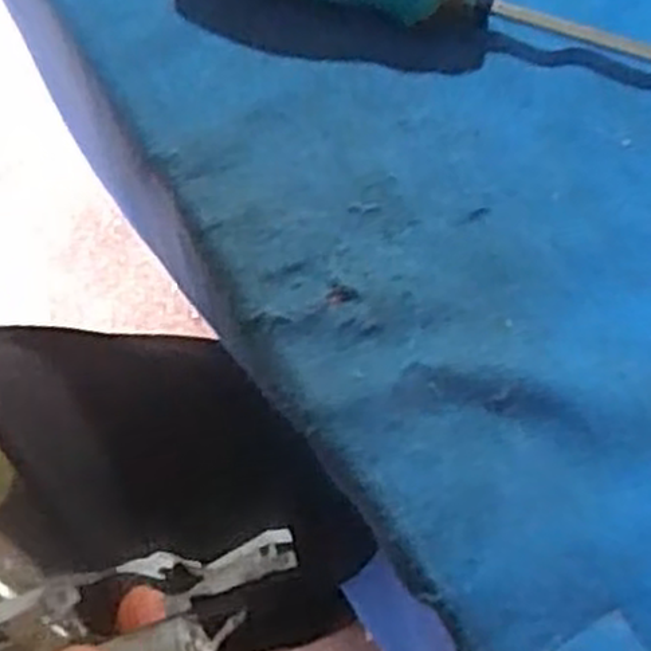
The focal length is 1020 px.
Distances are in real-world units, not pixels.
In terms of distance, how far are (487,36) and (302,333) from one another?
0.12 m

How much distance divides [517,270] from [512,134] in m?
0.05

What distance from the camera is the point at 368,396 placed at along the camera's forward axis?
31.2cm

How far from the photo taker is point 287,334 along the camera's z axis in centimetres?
31.7

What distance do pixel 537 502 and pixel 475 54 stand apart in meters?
0.15

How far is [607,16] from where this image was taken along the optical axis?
0.35 meters

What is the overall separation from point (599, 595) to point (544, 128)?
149mm

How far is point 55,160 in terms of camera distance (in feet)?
3.29

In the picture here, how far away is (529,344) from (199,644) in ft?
0.44

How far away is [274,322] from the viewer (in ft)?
1.04

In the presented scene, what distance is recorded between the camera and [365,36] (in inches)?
13.50

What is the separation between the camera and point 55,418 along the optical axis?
44.0 cm

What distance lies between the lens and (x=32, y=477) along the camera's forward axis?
1.383 ft

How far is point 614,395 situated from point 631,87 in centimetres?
10.9

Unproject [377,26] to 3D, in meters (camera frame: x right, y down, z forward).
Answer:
(0.018, -0.103, 0.341)

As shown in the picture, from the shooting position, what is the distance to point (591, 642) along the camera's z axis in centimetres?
29.8

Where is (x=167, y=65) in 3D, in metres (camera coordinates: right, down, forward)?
(-0.054, -0.089, 0.340)

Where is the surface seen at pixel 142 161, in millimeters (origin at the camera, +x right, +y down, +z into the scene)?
(-62, -56, 340)
